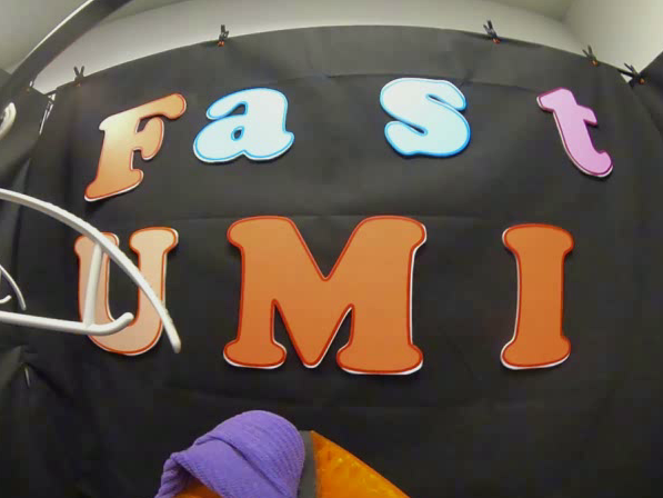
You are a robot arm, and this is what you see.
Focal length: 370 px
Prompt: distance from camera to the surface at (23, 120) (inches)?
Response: 32.4 in or so.

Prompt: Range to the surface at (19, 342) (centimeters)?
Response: Close to 67.9 cm.

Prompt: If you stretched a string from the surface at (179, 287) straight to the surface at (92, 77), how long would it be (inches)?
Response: My estimate is 40.6 in.

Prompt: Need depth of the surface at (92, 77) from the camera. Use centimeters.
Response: Close to 95.4 cm.

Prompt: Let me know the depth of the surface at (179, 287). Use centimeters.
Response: It's roughly 69.0 cm from the lens.

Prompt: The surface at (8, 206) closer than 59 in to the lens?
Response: Yes

